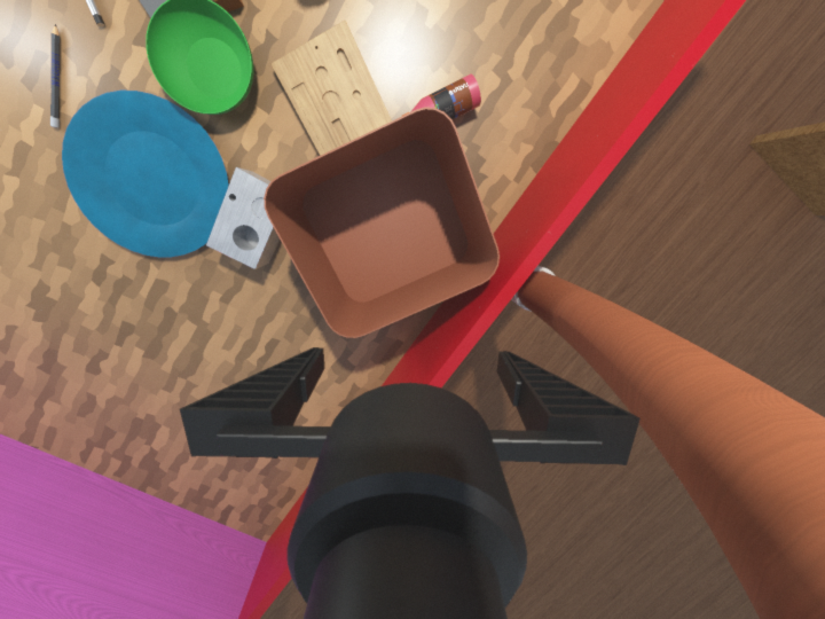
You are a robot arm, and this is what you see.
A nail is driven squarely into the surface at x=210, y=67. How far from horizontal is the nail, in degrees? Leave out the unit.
90
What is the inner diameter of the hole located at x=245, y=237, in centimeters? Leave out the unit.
4.2
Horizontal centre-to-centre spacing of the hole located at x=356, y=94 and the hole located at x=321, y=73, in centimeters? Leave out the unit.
6.1
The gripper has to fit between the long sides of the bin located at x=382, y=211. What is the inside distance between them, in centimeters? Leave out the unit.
23.2
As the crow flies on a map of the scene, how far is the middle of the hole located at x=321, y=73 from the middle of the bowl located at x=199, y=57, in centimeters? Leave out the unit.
17.2
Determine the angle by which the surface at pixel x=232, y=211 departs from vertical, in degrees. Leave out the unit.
90
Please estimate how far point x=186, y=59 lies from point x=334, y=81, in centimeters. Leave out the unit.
23.3
